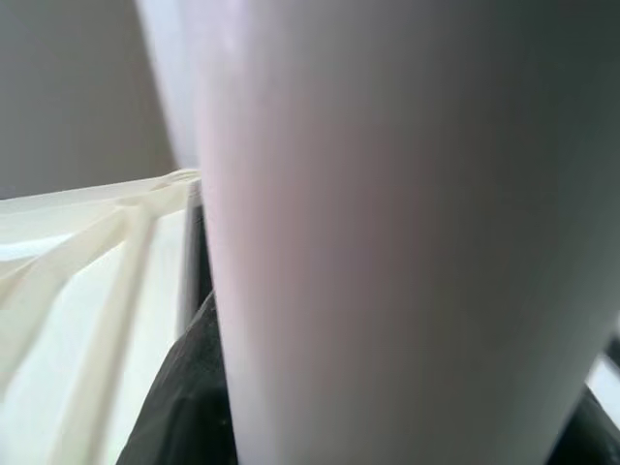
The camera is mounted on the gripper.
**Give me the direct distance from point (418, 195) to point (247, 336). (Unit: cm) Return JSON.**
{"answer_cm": 3.4}

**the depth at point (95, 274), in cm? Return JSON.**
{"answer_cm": 38.3}

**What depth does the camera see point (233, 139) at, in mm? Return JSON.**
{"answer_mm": 53}

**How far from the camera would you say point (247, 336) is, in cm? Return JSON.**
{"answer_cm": 6.2}

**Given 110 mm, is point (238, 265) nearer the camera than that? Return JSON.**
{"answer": true}

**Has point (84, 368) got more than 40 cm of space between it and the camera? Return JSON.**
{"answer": false}

